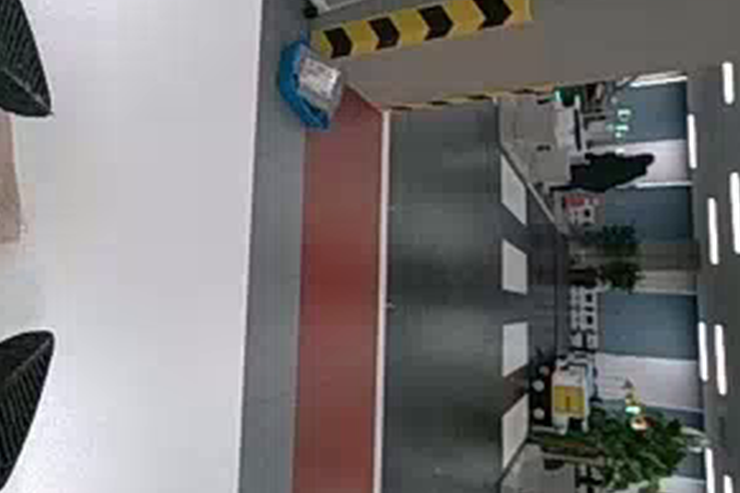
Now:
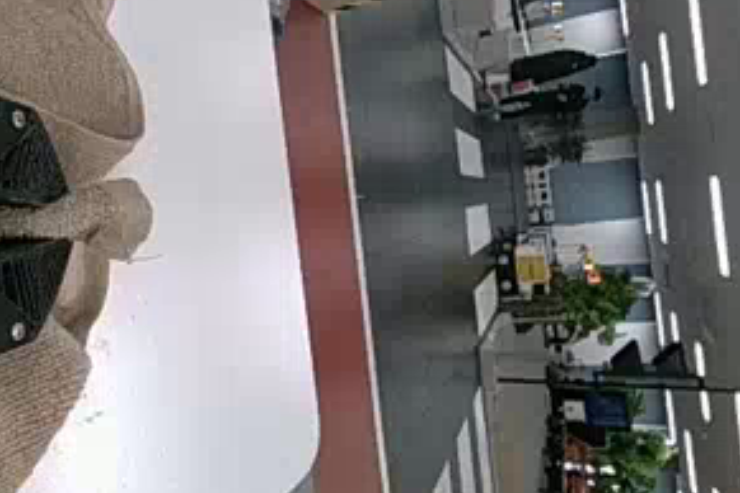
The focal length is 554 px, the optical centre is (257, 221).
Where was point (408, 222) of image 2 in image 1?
[439, 335]
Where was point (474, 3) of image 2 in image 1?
[536, 117]
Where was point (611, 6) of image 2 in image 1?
[679, 136]
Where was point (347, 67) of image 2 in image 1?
[394, 166]
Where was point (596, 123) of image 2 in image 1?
[654, 252]
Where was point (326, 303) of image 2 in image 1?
[334, 421]
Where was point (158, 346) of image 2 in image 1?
out of view
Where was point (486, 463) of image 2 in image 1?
out of view
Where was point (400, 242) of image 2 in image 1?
[426, 351]
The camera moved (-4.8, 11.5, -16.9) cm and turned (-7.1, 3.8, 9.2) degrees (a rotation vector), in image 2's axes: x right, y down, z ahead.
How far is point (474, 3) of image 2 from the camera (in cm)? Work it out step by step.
In image 1: (536, 117)
Lens distortion: small
Without the rotation = (536, 117) rotated by (7.1, -3.8, -9.2) degrees = (475, 7)
Parallax in y = 7 − 3 = 4 px, too small to triangulate
Depth by eye ≈ 652.1 cm
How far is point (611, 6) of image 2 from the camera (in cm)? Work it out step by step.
In image 1: (679, 136)
Lens distortion: small
Without the rotation = (679, 136) rotated by (7.1, -3.8, -9.2) degrees = (613, 6)
Parallax in x = 613 − 611 = 2 px, too small to triangulate
Depth by eye ≈ 1229.0 cm
